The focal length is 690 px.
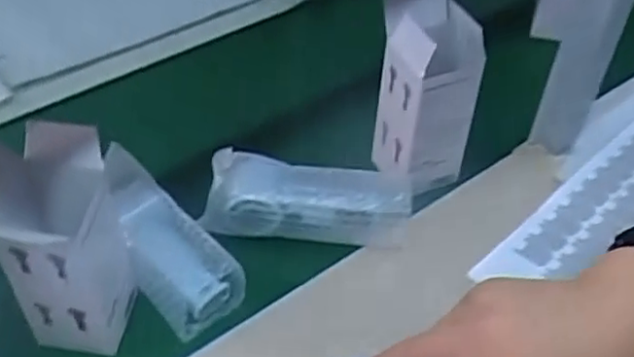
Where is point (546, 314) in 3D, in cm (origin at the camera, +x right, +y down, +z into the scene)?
(10.7, 6.3, 32.5)

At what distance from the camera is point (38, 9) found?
3.456 ft

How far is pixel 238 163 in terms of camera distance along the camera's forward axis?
2.248 ft

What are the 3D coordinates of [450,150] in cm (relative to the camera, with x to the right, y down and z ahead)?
(14.2, -3.0, 74.2)

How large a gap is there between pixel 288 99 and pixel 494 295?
54.8cm

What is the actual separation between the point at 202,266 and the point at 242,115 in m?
0.326

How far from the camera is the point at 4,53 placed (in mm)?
1192

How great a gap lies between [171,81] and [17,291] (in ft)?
1.297

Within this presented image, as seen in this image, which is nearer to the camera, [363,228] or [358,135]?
[363,228]

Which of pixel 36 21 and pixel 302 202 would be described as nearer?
pixel 302 202

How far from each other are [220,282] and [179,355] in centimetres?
7.9

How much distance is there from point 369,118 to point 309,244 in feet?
0.963

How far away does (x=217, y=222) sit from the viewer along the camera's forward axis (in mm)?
697

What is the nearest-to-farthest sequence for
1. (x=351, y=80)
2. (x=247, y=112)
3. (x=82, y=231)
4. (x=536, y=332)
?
(x=536, y=332)
(x=82, y=231)
(x=351, y=80)
(x=247, y=112)

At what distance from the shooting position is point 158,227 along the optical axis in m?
0.645

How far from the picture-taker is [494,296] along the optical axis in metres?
0.331

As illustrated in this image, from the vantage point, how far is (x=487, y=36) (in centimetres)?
70.0

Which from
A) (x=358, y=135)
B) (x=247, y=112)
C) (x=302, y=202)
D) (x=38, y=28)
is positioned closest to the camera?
(x=302, y=202)

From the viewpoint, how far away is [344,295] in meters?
0.677

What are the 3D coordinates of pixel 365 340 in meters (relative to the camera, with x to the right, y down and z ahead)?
(0.047, 0.161, 0.684)

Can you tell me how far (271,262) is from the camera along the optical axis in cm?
72.3

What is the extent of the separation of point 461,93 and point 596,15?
161 millimetres

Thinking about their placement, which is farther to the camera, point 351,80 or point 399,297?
point 351,80
